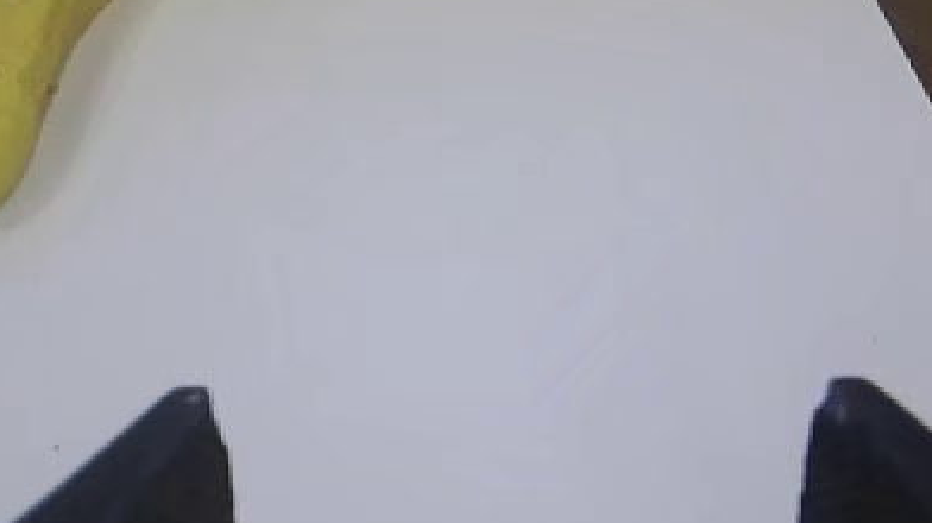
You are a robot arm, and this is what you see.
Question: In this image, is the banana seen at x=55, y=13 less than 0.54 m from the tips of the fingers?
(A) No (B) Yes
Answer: B

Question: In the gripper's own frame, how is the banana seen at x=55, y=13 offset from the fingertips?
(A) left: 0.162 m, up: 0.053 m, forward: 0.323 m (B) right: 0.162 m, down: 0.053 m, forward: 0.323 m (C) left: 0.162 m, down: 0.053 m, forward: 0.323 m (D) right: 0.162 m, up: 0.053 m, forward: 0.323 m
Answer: C

